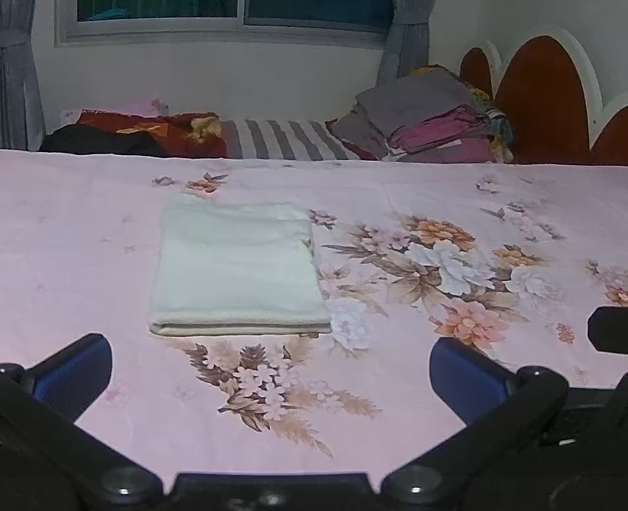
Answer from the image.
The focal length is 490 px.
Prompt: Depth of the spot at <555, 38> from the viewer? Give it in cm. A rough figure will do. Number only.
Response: 168

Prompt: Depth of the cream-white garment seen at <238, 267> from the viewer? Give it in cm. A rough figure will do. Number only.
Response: 61

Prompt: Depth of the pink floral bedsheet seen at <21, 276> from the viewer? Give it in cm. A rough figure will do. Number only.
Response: 53

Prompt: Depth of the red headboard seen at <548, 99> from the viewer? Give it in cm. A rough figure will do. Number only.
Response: 179

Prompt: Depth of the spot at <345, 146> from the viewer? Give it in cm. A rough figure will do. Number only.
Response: 208

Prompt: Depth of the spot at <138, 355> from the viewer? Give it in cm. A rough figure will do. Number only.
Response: 45

